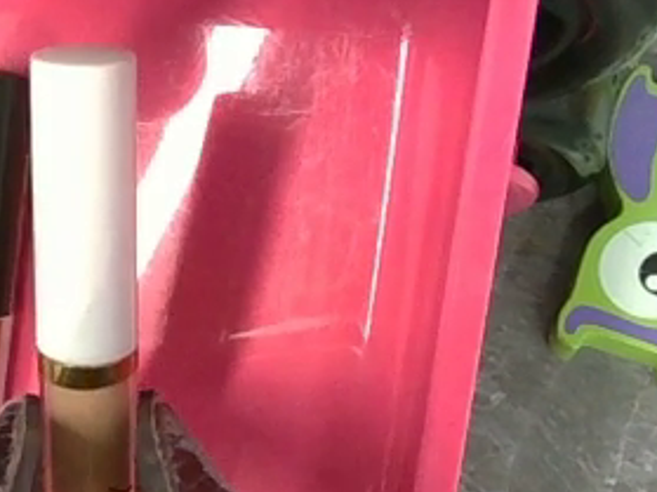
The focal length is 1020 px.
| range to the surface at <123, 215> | 0.12 meters |
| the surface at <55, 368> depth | 0.13 meters |
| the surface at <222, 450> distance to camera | 0.15 meters |
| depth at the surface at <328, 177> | 0.15 meters |
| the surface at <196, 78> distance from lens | 0.16 meters |
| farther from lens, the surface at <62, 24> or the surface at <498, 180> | The surface at <62, 24> |
